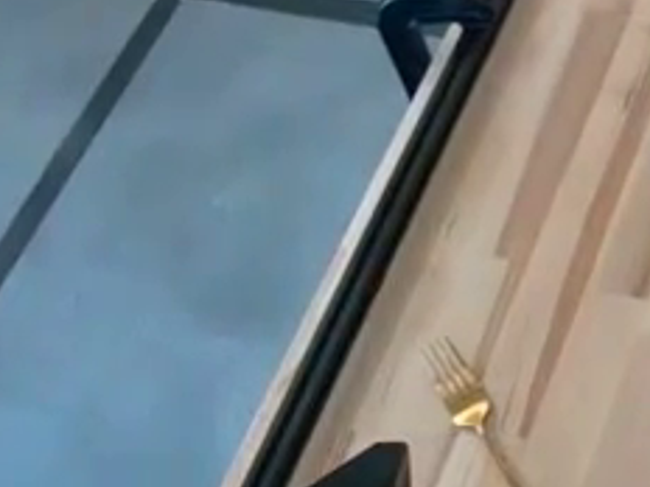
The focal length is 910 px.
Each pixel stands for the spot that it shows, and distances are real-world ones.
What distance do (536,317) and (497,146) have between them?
151mm

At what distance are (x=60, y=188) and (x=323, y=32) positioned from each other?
0.69 metres

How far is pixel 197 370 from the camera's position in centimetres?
182.1

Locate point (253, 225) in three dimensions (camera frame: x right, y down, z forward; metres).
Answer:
(-0.136, -0.034, 1.969)

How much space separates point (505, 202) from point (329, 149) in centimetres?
136.5

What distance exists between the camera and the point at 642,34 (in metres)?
0.69

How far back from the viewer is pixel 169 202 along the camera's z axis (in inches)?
82.28

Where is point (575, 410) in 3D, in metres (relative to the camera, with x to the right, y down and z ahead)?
(0.157, 0.104, 0.550)

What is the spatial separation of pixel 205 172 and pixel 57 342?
1.534 ft

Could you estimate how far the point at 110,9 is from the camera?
2.53 metres

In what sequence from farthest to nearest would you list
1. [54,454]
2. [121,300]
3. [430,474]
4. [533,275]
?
[121,300]
[54,454]
[533,275]
[430,474]

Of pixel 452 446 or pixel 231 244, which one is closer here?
pixel 452 446

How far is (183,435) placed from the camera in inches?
69.00

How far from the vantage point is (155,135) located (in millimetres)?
2220

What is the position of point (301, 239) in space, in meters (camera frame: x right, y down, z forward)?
(-0.040, -0.006, 1.899)

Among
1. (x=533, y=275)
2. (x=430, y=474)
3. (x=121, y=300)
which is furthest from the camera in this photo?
(x=121, y=300)

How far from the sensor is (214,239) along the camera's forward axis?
1984 millimetres

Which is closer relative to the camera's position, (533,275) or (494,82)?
(533,275)

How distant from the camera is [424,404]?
59.4 centimetres

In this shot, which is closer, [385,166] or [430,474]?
[430,474]

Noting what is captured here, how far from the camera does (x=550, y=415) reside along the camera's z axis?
554mm

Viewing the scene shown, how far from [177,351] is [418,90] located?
123.7 cm

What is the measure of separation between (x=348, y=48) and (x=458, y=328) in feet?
5.28
